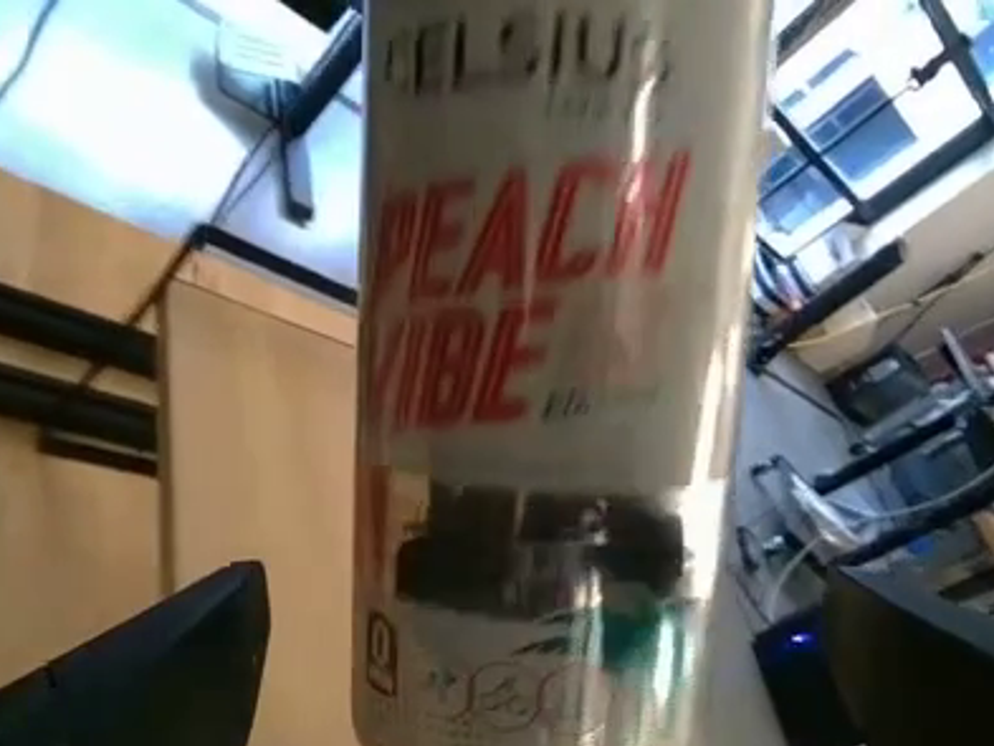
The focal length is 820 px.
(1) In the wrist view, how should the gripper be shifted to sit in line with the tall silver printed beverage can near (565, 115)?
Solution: left: 0.2 centimeters, up: 5.9 centimeters
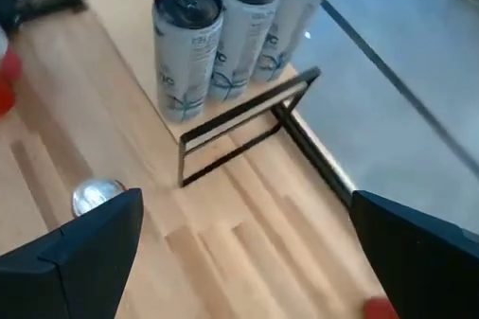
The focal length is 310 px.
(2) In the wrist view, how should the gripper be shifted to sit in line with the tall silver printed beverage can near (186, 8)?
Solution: left: 4.1 centimeters, up: 7.4 centimeters
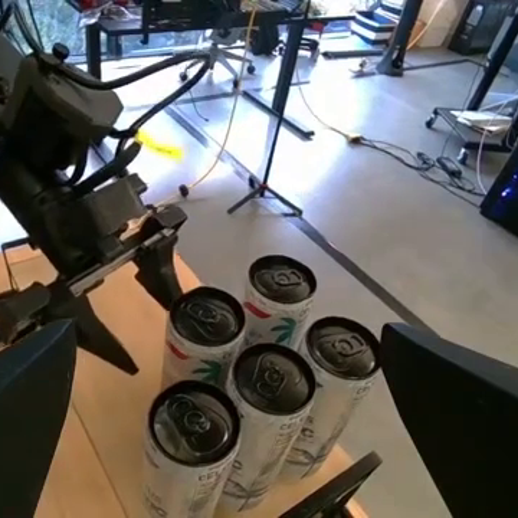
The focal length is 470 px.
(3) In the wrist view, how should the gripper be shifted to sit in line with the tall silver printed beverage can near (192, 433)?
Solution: left: 1.3 centimeters, down: 13.0 centimeters
